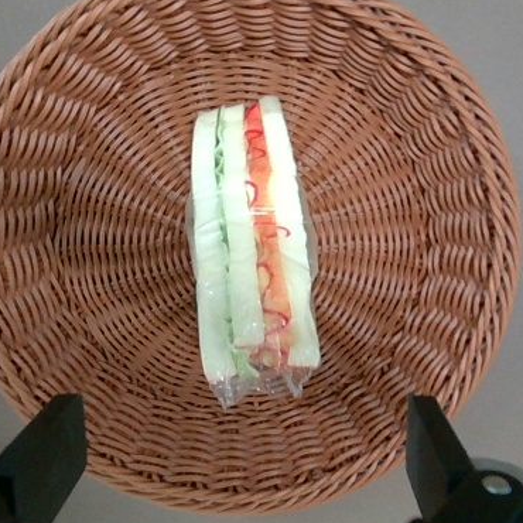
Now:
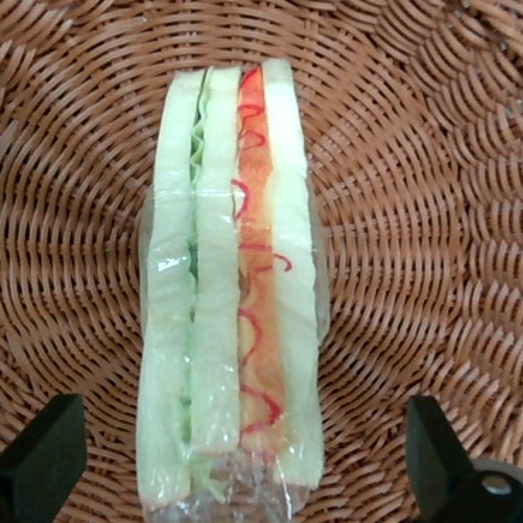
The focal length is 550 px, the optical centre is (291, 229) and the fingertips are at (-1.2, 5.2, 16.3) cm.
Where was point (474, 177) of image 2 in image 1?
[423, 167]
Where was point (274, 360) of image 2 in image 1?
[283, 291]
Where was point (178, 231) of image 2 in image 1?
[212, 217]
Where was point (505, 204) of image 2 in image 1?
[447, 184]
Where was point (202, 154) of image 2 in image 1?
[223, 166]
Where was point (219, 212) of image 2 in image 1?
[238, 203]
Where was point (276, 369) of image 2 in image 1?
[285, 296]
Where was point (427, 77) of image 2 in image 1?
[380, 98]
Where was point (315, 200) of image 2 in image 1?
[306, 194]
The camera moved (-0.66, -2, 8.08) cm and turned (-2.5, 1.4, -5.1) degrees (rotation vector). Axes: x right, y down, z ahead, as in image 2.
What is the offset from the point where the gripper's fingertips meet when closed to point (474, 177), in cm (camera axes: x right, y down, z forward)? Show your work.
Same point in image 1: (423, 167)
Lens distortion: small
Corrected for the turn = (423, 167) rotated by (2.5, -1.4, 5.1) degrees = (416, 154)
Shift in x = 416 - 474 = -58 px
Pixels from centre = 416 - 291 = 125 px
Depth = (focal length * move right - pixels from centre * move ahead) / shift = (550 * (-0.66) - 125 * 8.08) / (-58) = (-363 - 1010) / (-58) = -1373 / (-58) = 23.7 cm
Right of the camera = (x - centre x) * depth / focal length = (474 - 291) * 23.7 / 550 = 7.9 cm
Down from the camera = (y - centre y) * depth / focal length = (177 - 229) * 23.7 / 550 = -2.2 cm
Offset = (right, down, depth) - fingertips = (7.9, -2.2, 23.7) - (-1.2, 5.2, 16.3) = (9.1, -7.4, 7.4) cm
Between the fingers? no
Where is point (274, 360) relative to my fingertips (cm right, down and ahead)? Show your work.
Same point in image 1: (283, 291)
Lens distortion: small
Corrected for the turn = (283, 291) rotated by (2.5, -1.4, 5.1) degrees = (265, 265)
Shift in y = 265 - 360 = -95 px
Pixels from centre = 265 - 229 = 36 px
Depth = (focal length * move down - pixels from centre * move ahead) / shift = (550 * (-2) - 36 * 8.08) / (-95) = (-1100 - 290.88) / (-95) = -1390.88 / (-95) = 14.6 cm
Right of the camera = (x - centre x) * depth / focal length = (274 - 291) * 14.6 / 550 = -0.5 cm
Down from the camera = (y - centre y) * depth / focal length = (360 - 229) * 14.6 / 550 = 3.5 cm
Offset = (right, down, depth) - fingertips = (-0.5, 3.5, 14.6) - (-1.2, 5.2, 16.3) = (0.7, -1.7, -1.7) cm
Between the fingers? no
